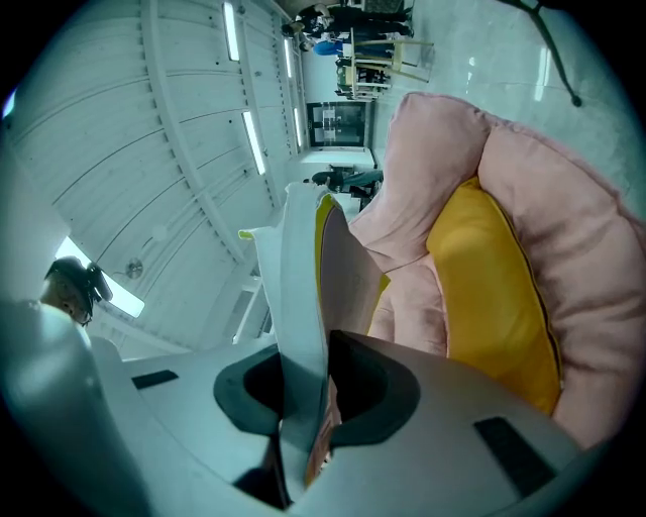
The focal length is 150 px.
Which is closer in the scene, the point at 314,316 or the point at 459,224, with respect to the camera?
the point at 314,316

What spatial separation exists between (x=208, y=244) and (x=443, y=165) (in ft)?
9.594

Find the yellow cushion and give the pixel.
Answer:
(495,294)

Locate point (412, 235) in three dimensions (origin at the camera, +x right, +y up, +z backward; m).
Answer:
(0.205, 0.046, -0.315)

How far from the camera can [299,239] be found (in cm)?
8.4

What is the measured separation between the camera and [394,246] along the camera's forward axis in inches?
15.03

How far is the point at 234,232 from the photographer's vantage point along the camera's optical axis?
283.6 cm

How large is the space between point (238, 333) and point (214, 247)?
1.575 metres

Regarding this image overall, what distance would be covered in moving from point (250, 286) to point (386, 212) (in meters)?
2.922

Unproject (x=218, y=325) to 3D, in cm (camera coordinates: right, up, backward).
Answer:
(-179.5, -121.3, -221.8)

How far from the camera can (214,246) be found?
2354mm

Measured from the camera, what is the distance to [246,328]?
5.837ft

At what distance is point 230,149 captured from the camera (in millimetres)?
2235

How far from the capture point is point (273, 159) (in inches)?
145.37

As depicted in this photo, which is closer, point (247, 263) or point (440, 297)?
point (440, 297)

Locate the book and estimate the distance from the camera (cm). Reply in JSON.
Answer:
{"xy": [301, 294], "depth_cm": 7.9}

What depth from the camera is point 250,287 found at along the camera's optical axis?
2727mm

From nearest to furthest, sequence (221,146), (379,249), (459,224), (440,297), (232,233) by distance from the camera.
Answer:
(459,224)
(440,297)
(379,249)
(221,146)
(232,233)

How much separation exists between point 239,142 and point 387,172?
344.8 centimetres
